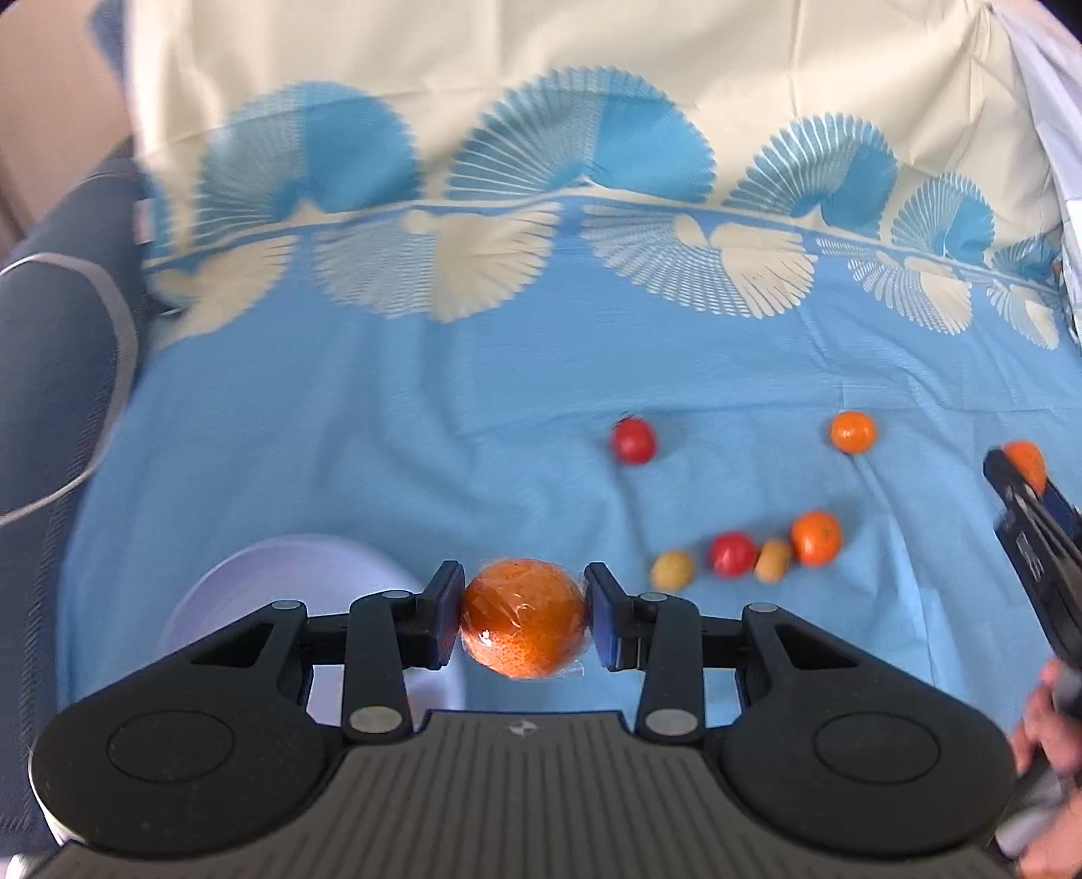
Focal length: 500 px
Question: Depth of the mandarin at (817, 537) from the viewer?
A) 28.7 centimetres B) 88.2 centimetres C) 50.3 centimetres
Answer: A

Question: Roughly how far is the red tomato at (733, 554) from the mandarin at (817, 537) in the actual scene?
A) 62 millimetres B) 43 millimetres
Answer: A

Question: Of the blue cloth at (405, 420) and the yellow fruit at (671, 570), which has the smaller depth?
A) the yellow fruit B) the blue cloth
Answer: A

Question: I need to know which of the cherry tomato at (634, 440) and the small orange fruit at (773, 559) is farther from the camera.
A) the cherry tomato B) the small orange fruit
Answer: A

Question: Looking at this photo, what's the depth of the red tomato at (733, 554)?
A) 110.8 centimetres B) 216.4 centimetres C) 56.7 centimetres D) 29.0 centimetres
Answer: D

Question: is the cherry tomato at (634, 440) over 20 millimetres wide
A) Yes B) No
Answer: A

